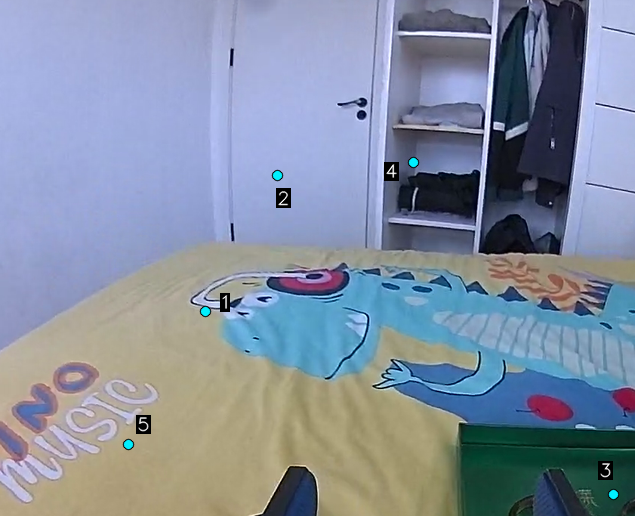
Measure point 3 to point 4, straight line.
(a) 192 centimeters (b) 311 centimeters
a
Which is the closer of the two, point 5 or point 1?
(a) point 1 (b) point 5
b
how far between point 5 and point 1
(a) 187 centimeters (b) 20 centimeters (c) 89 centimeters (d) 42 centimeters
d
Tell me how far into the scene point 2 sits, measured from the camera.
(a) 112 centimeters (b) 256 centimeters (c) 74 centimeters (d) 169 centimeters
b
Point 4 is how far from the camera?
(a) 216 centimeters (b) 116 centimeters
a
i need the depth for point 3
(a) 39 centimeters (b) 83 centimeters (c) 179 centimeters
a
